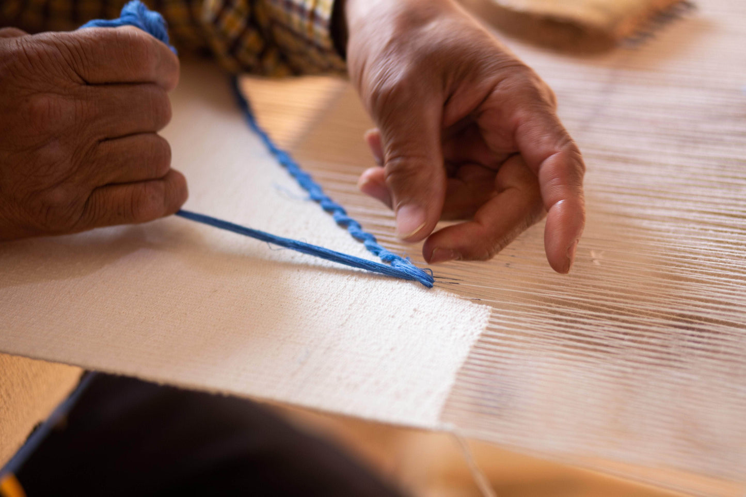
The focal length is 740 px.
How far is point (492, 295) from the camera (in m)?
0.318
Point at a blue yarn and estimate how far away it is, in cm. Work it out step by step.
Pixel: (313, 249)
Edges: (176, 213), (431, 283)
Size in the image = sqrt((431 - 176)^2 + (283 - 213)^2) = 264 px
Physical size: about 12.0 cm
Depth = focal length * physical size / size in the image = 740 * 12.0 / 264 = 33.6 cm
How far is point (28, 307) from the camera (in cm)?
31.1
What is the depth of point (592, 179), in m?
0.378
